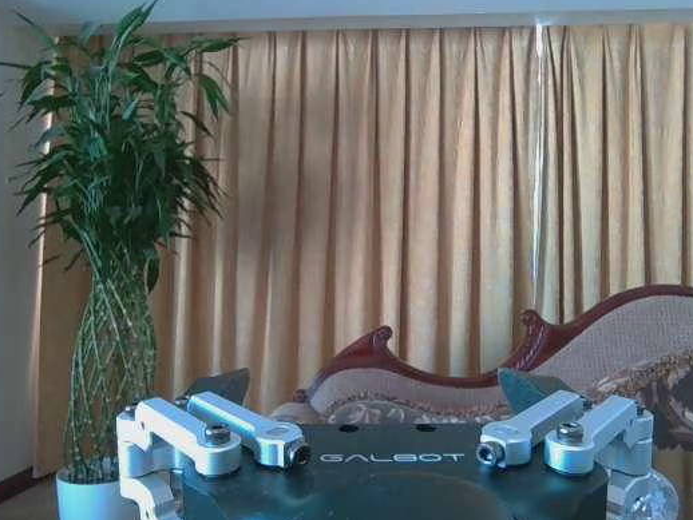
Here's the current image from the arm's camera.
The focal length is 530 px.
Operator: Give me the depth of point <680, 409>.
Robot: 163.1 centimeters
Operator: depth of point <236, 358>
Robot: 261.8 centimeters
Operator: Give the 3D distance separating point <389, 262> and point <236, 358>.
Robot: 89.9 centimeters
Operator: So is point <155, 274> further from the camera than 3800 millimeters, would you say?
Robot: no
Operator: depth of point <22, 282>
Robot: 258.4 centimeters
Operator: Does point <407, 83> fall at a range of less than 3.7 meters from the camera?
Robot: yes
